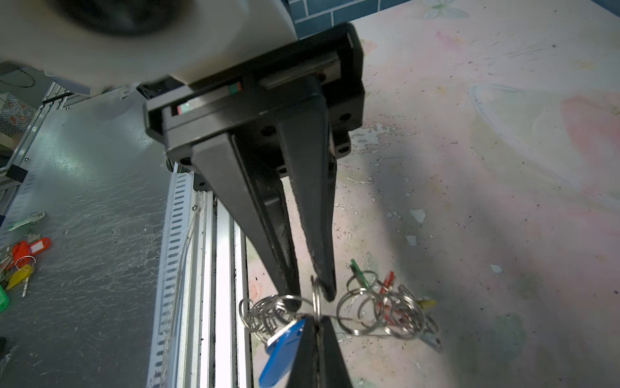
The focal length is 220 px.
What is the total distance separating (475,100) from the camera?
362 mm

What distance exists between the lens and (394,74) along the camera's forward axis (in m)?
0.420

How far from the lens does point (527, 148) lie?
311mm

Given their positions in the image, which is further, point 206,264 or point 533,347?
point 206,264

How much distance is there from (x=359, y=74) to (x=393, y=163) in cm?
26.1

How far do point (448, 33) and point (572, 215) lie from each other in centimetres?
38.2

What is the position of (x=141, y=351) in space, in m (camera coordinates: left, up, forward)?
(0.230, -0.182, 0.286)

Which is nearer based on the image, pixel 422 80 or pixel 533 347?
pixel 533 347

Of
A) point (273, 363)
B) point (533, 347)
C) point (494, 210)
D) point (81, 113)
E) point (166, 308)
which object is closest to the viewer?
point (273, 363)

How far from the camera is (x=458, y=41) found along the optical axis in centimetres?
42.7

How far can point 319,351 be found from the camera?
0.070 meters

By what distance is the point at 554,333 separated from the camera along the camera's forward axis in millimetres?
222

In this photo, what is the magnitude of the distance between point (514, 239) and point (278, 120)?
31.9 cm

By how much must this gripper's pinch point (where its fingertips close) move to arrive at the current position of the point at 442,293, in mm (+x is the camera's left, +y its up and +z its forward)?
(-149, -47, 160)

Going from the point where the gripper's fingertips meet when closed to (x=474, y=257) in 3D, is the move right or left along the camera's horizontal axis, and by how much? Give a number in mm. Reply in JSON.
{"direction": "right", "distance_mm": 193}

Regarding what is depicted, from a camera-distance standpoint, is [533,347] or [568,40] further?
[568,40]

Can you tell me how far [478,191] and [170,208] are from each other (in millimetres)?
480

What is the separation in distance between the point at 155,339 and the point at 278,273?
31.0 centimetres

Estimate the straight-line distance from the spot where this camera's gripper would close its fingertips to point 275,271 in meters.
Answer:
0.028

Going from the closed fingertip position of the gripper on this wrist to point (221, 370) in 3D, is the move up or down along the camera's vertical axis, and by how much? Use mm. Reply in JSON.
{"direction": "down", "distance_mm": 138}

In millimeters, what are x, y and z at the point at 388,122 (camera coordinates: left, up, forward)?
(-126, 129, 374)

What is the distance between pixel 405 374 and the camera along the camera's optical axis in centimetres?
22.9

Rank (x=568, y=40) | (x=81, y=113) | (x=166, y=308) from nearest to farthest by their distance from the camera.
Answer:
1. (x=166, y=308)
2. (x=568, y=40)
3. (x=81, y=113)

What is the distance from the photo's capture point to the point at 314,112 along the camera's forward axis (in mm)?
88

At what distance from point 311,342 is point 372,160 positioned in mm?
309

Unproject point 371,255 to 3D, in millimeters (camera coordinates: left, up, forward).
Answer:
(-73, -65, 286)

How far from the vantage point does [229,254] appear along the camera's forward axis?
325mm
